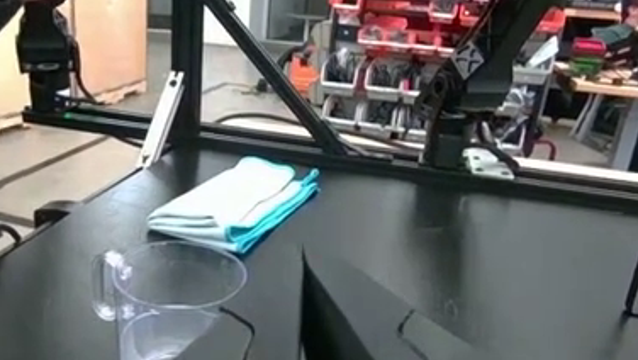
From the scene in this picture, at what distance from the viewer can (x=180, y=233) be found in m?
0.505

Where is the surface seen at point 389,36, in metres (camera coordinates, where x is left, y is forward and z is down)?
(-0.297, 2.445, -0.626)

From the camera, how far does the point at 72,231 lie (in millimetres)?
495

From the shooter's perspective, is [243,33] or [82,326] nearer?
[82,326]

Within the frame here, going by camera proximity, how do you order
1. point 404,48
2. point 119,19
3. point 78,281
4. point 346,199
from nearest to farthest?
1. point 78,281
2. point 346,199
3. point 404,48
4. point 119,19

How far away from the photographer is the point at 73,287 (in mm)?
414

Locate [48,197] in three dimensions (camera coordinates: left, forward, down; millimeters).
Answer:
(1310, 2510, 88)

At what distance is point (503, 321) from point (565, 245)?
7.28 inches

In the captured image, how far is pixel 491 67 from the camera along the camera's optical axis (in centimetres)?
65.7

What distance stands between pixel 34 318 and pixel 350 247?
287 millimetres

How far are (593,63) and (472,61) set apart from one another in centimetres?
216.5

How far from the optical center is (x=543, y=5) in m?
0.598

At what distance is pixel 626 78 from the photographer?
7.733ft

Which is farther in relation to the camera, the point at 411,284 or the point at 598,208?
the point at 598,208

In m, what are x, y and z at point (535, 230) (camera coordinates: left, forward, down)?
(-0.227, 0.622, 0.053)

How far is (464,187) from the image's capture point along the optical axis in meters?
0.723

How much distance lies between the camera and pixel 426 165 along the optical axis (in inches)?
29.08

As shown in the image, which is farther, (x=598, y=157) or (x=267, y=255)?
(x=598, y=157)

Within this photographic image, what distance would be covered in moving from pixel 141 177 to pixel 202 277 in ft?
0.787

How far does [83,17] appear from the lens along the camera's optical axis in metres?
3.160

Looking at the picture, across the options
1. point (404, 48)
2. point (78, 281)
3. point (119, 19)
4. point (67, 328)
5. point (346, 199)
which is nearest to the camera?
point (67, 328)

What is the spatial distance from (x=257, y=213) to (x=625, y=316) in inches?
12.78

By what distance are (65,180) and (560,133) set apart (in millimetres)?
2821
